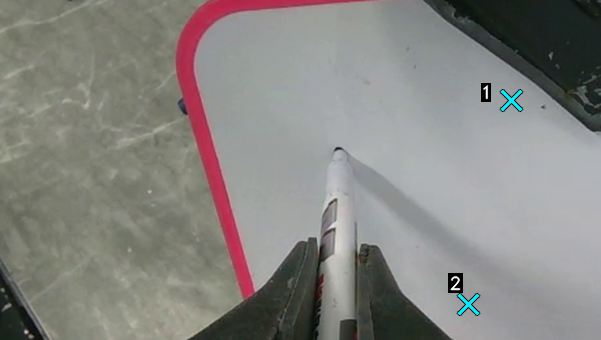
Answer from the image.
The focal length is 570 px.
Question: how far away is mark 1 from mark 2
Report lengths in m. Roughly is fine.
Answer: 0.08 m

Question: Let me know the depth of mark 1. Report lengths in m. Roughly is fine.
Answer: 0.17 m

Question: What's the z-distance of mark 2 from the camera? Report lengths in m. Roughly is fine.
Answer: 0.20 m

